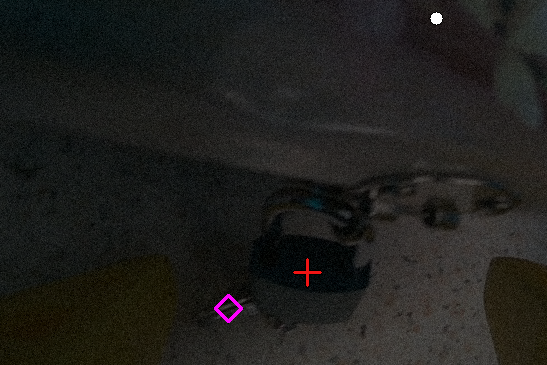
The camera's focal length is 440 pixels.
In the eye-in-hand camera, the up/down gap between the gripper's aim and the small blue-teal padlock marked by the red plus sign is 0.6 centimeters up.
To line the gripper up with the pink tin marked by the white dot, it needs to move 1.1 centimeters right.
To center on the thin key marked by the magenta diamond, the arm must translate left.
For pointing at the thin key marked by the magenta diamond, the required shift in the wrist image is down.
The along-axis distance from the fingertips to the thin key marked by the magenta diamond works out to 1.0 centimeters.
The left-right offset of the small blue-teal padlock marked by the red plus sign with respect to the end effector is 0.4 centimeters left.
